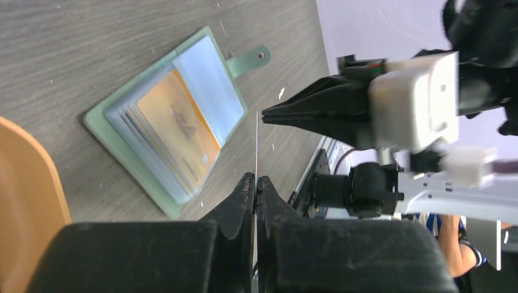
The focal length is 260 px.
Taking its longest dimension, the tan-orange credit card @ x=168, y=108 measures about 8.4 cm.
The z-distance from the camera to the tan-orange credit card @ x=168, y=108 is 19.8 cm.
